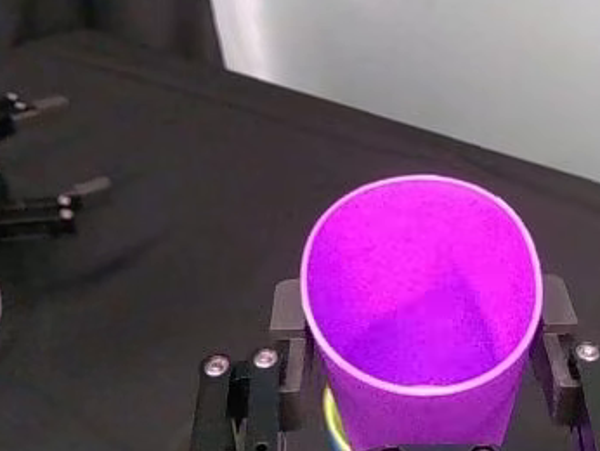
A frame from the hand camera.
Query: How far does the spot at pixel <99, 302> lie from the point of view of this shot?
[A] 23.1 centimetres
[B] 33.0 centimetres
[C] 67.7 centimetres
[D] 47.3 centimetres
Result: D
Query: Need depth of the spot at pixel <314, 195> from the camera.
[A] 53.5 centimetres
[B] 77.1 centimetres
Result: A
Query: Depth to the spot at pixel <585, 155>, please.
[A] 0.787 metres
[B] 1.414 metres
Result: A
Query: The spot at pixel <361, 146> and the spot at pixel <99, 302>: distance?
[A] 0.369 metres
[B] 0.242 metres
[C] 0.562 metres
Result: B
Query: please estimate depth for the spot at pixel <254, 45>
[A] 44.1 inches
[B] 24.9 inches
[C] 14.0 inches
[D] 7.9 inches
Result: A
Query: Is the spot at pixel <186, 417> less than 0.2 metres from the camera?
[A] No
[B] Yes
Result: A
